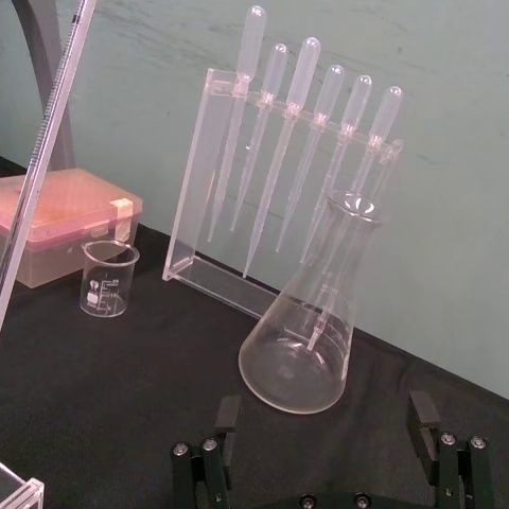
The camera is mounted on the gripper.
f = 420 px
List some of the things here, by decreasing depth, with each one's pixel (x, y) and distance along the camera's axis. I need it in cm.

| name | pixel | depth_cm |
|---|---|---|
| clear acrylic pipette rack | [232, 146] | 35.9 |
| plastic transfer pipette | [247, 63] | 32.5 |
| plastic transfer pipette | [278, 57] | 31.3 |
| plastic transfer pipette | [332, 85] | 30.9 |
| plastic transfer pipette | [357, 100] | 30.6 |
| plastic transfer pipette | [385, 117] | 30.4 |
| plastic transfer pipette | [310, 51] | 30.4 |
| small glass beaker | [108, 268] | 29.9 |
| glass erlenmeyer flask | [295, 360] | 29.4 |

